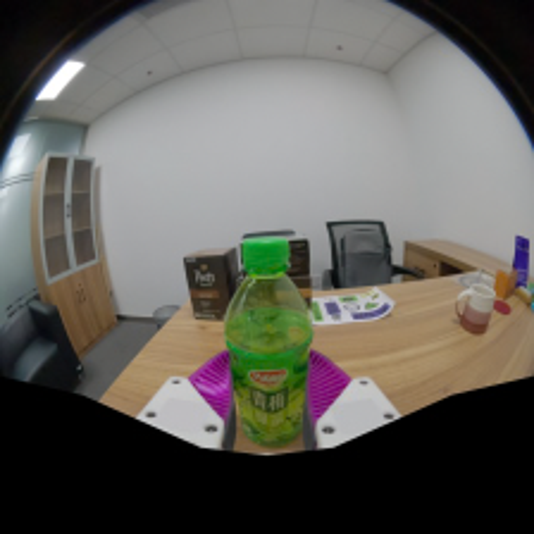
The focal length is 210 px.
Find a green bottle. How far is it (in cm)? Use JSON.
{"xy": [270, 334], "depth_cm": 9.6}
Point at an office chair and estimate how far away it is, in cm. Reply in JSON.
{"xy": [361, 249], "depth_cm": 108.9}
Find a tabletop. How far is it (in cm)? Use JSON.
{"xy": [406, 334], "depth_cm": 30.2}
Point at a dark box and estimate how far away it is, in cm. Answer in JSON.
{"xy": [208, 284], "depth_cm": 43.2}
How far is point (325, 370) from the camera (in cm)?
10.4
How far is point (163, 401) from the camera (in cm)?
6.9
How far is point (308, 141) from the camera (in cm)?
138.2
